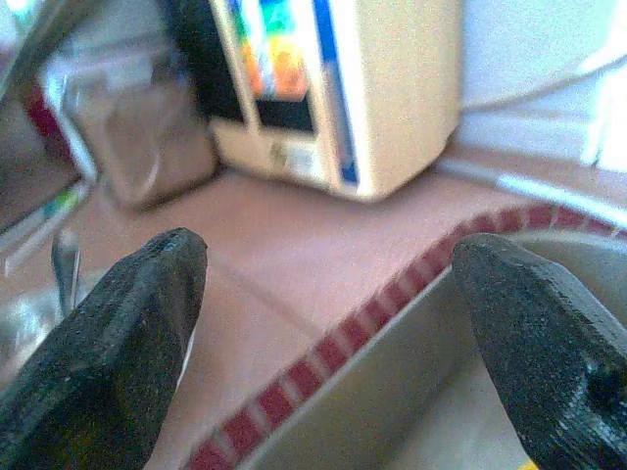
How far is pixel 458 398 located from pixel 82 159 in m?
0.488

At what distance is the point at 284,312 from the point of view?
243 mm

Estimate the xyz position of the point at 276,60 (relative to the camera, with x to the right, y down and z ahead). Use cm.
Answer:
(-2.6, -12.3, 28.2)

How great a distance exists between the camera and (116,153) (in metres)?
0.358

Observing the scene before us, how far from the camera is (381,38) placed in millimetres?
245

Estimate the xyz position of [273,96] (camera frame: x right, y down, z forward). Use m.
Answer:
(-0.030, -0.103, 0.303)

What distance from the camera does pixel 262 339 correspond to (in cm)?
22.9

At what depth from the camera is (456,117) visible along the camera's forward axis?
358mm

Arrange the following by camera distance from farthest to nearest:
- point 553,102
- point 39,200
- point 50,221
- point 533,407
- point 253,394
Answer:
point 39,200, point 50,221, point 553,102, point 253,394, point 533,407

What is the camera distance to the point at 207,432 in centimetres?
18.8

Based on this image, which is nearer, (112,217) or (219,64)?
(219,64)

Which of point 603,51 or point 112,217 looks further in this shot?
point 112,217

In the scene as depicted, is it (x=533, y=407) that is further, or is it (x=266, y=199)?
(x=266, y=199)

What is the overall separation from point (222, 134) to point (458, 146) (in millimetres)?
236

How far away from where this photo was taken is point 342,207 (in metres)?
0.330

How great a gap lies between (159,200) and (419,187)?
0.847 feet

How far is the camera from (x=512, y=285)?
7.4 centimetres

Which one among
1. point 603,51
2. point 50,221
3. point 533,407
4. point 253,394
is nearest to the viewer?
point 533,407

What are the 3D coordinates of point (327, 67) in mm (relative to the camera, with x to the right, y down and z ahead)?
(10, -105, 253)

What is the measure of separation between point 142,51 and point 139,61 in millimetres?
13

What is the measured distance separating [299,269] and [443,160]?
0.169m

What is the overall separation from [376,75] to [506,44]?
5.78 inches

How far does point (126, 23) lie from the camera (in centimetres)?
35.3
